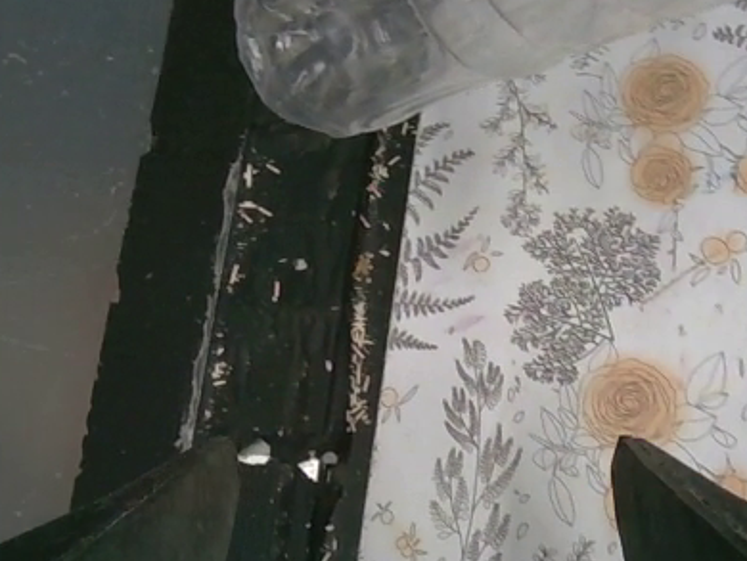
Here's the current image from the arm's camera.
Are my fingertips within 20 centimetres of the bottle? Return a boolean.

true

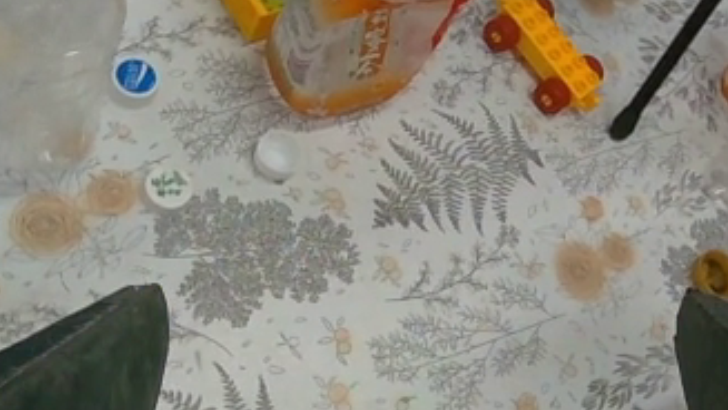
Are my fingertips within 30 centimetres of the round white cap seen at column 168, row 183? Return a boolean.

false

